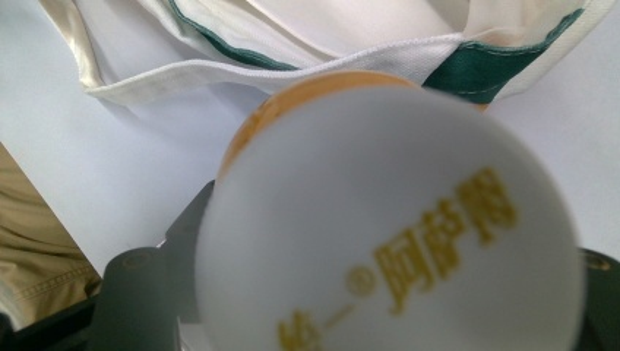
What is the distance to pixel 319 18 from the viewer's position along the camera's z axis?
0.23 m

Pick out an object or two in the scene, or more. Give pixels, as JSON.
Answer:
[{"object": "white cap", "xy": [388, 234]}]

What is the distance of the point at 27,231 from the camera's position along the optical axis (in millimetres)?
353

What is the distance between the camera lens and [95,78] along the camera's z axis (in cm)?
23.5

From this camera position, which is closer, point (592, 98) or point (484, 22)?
point (484, 22)

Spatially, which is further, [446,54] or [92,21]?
[92,21]

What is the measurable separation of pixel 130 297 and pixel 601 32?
11.86 inches

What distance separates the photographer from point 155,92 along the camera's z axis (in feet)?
0.64

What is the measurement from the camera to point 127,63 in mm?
242

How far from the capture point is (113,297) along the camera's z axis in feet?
0.20

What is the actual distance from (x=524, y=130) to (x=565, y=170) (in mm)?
40

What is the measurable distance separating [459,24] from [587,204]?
0.15 metres

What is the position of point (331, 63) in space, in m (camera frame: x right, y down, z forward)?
(0.008, -0.042, 0.119)

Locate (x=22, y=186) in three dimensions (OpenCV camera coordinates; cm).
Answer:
(-30.8, 1.2, 33.9)

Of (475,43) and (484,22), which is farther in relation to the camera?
(484,22)

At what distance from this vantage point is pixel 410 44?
114 millimetres

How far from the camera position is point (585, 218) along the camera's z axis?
0.22 m
